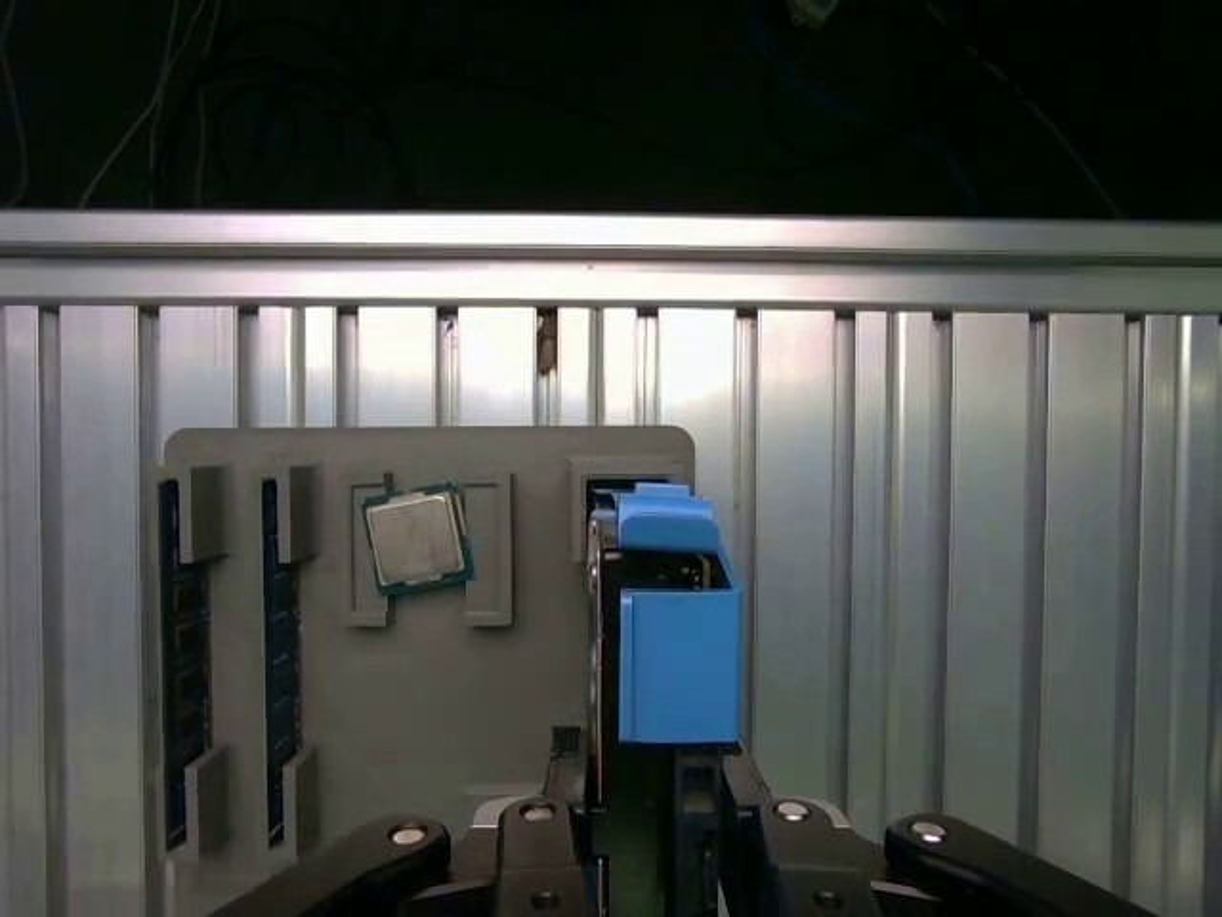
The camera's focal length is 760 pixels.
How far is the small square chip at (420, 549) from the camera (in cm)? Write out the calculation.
True size ≈ 3.7 cm
Endpoints: (410, 491), (427, 587)
Size in pixels = sqrt((427 - 410)^2 + (587 - 491)^2) = 97 px
Distance = focal length * true size / size in pixels = 760 * 3.7 / 97 = 29.0 cm
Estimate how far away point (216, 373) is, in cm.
30.1
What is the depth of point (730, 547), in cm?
30.6
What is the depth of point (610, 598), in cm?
13.1
